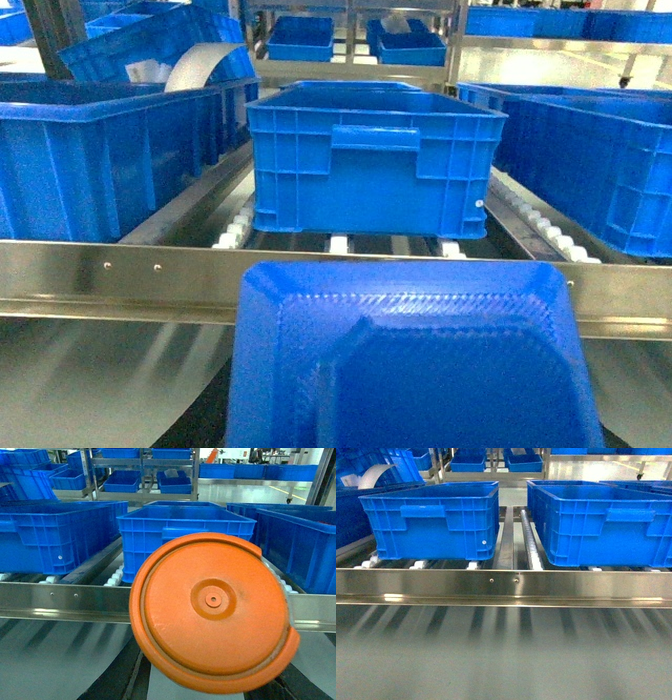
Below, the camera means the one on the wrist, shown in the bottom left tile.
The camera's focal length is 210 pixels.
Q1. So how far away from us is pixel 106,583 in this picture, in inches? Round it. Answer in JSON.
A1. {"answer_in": 22}

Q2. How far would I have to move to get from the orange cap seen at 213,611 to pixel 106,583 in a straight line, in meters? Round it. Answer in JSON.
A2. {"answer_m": 0.53}

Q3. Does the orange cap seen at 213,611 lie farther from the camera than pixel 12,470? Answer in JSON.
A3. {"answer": false}

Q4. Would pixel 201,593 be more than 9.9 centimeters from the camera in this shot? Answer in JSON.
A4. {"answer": false}

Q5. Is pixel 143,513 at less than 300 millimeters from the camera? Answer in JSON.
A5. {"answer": false}

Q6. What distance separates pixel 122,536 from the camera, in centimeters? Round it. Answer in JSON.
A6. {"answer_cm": 50}

